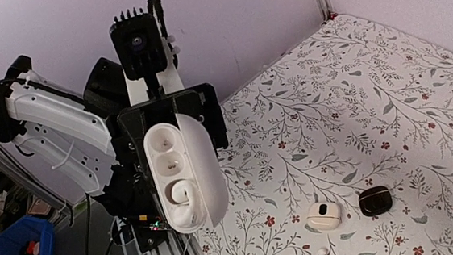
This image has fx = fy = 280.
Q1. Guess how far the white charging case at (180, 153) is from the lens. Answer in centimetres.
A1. 15.8cm

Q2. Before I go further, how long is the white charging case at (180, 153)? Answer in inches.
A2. 2.4in

